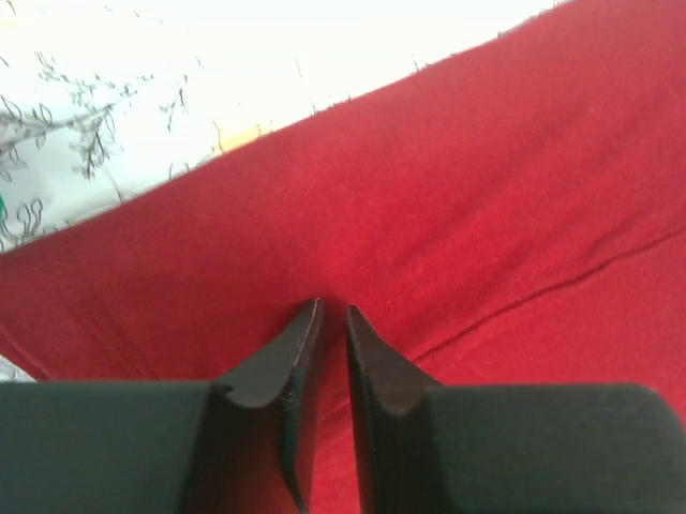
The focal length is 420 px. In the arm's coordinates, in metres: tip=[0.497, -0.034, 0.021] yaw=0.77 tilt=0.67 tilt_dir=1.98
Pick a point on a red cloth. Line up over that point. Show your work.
Red cloth: at (491, 200)
Where the gripper would land: (327, 306)
Offset right in the picture ≈ 0.064 m
Offset up in the picture ≈ 0.037 m
Picture right, in the arm's axes = (cos(yaw), sin(yaw)) = (cos(0.77), sin(0.77)) = (0.718, 0.696)
Picture up, in the arm's axes = (-sin(yaw), cos(yaw)) = (-0.696, 0.718)
Move = offset right × picture right + offset up × picture up = 0.064 × (0.718, 0.696) + 0.037 × (-0.696, 0.718) = (0.020, 0.071) m
Goal = tip + move = (0.497, -0.034) + (0.020, 0.071) = (0.517, 0.037) m
Distance to move = √(0.020² + 0.071²) = 0.074 m
Already lined up (within 0.02 m)? 0.074 ≥ 0.02, so no
